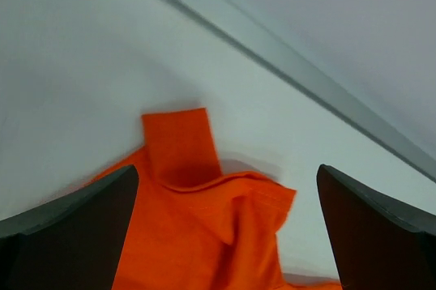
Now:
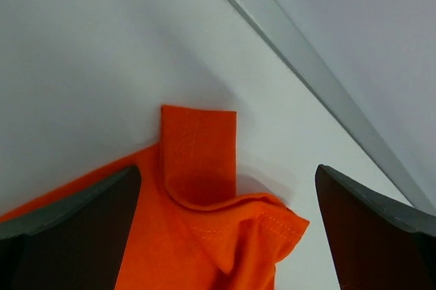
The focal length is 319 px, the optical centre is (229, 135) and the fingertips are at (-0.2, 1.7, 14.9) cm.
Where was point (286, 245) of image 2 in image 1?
[280, 215]
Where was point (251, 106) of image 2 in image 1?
[225, 100]
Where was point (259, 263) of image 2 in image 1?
[258, 233]
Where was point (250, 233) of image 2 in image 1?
[244, 208]
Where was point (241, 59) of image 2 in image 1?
[207, 64]
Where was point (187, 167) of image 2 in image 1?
[173, 159]
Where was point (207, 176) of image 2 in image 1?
[192, 164]
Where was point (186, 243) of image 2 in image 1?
[185, 221]
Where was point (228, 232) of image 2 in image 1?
[220, 208]
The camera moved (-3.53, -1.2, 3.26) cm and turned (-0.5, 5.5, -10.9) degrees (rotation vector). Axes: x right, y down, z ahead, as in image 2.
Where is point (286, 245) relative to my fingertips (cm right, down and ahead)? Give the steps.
Match in image 1: (280, 215)
Lens distortion: small
Without the rotation = (280, 215) rotated by (0.5, -5.5, 10.9) degrees = (234, 217)
Parallax in x = 234 - 286 = -52 px
Pixels from centre = 234 - 229 = 5 px
Depth = (focal length · move right - pixels from centre · move ahead) / parallax = (319 · (-3.53) - 5 · 3.26) / (-52) = (-1126.07 - 16.3) / (-52) = -1142.37 / (-52) = 22.0 cm
Right of the camera = (x - centre x) · depth / focal length = (286 - 229) · 22.0 / 319 = 3.9 cm
Down from the camera = (y - centre y) · depth / focal length = (245 - 135) · 22.0 / 319 = 7.6 cm
From the fingertips = (right, down, depth) - fingertips = (3.9, 7.6, 22.0) - (-0.2, 1.7, 14.9) = (4.1, 5.9, 7.1) cm
Would closing now pinch that exact spot? no
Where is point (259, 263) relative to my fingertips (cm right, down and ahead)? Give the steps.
Match in image 1: (258, 233)
Lens distortion: small
Without the rotation = (258, 233) rotated by (0.5, -5.5, 10.9) degrees = (209, 231)
Parallax in x = 209 - 259 = -50 px
Pixels from centre = 209 - 229 = -20 px
Depth = (focal length · move right - pixels from centre · move ahead) / parallax = (319 · (-3.53) - (-20) · 3.26) / (-50) = (-1126.07 - (-65.2)) / (-50) = -1060.87 / (-50) = 21.2 cm
Right of the camera = (x - centre x) · depth / focal length = (259 - 229) · 21.2 / 319 = 2.0 cm
Down from the camera = (y - centre y) · depth / focal length = (263 - 135) · 21.2 / 319 = 8.5 cm
From the fingertips = (right, down, depth) - fingertips = (2.0, 8.5, 21.2) - (-0.2, 1.7, 14.9) = (2.2, 6.8, 6.3) cm
Would closing now pinch that exact spot? no
